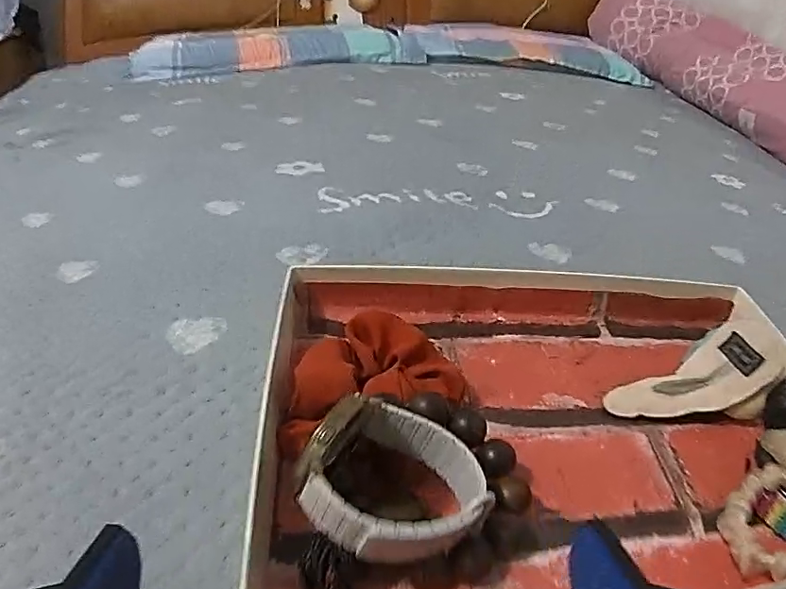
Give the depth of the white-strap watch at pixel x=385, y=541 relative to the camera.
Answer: 19.6 cm
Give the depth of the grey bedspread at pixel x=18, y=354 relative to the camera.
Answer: 34.5 cm
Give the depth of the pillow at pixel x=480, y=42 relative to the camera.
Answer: 123.6 cm
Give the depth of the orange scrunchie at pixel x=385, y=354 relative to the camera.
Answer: 30.4 cm
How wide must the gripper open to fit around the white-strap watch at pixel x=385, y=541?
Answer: 6.6 cm
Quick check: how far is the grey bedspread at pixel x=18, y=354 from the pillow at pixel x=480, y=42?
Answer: 130.7 cm
